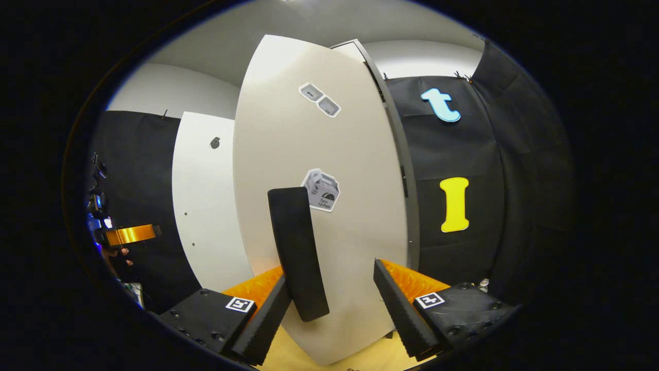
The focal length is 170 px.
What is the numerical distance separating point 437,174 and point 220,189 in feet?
3.047

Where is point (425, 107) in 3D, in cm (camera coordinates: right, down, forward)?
(54.3, -53.9, 72.3)

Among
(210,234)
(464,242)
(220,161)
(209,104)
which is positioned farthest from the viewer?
(209,104)

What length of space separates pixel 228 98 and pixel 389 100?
2469 millimetres

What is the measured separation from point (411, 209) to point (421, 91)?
97.3cm

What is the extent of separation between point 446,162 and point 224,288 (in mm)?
1113

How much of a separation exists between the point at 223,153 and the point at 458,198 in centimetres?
105.6

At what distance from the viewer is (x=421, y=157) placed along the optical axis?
73.1 centimetres

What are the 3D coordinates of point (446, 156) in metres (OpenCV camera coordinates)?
(0.601, -0.194, 0.687)

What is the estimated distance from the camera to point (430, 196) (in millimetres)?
708

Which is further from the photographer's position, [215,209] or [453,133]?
[453,133]

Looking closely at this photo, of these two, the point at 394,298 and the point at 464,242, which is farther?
the point at 464,242

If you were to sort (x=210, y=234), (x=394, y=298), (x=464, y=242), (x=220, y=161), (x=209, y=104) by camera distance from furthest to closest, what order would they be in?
(x=209, y=104) > (x=464, y=242) > (x=220, y=161) > (x=210, y=234) > (x=394, y=298)

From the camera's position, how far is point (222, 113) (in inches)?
63.04

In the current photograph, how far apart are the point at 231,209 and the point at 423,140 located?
924 mm

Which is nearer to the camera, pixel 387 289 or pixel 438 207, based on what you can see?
pixel 387 289

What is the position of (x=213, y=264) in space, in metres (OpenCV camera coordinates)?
(-0.346, 0.248, 0.344)

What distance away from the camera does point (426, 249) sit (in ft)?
2.297

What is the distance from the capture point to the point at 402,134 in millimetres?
260

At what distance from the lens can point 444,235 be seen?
677mm

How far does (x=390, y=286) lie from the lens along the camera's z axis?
3.57 inches

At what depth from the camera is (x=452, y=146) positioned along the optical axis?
0.675 m

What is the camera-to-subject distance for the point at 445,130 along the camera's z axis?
2.253 ft
